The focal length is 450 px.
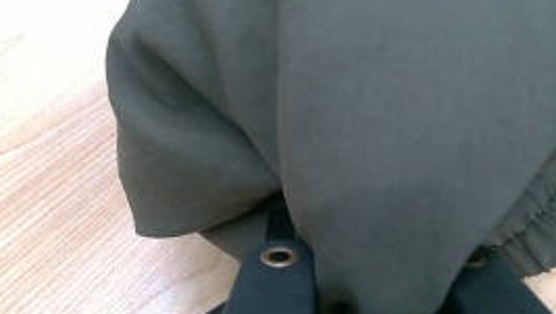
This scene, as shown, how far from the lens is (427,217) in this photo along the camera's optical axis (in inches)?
2.62

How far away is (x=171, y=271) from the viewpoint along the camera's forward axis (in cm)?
18.1

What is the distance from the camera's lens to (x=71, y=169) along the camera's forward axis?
0.662 ft

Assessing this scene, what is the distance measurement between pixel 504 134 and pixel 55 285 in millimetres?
169

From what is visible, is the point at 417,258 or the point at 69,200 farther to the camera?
the point at 69,200

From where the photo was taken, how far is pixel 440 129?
66 mm

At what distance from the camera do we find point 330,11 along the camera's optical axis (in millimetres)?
72

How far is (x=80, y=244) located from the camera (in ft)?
0.605

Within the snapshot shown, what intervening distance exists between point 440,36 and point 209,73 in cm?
4.2

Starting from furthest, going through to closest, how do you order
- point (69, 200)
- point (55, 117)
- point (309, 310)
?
point (55, 117) → point (69, 200) → point (309, 310)

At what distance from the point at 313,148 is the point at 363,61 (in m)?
0.016

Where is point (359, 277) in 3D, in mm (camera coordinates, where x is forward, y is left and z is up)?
(70, -13, -19)

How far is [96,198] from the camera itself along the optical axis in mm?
195

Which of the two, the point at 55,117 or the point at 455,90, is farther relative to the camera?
the point at 55,117

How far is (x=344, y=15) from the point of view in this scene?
71 millimetres

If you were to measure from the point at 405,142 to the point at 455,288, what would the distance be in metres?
0.024

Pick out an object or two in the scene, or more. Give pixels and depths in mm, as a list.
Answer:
- garment [421, 98]: 67 mm

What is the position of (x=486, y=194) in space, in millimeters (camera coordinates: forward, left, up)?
(65, -31, -6)
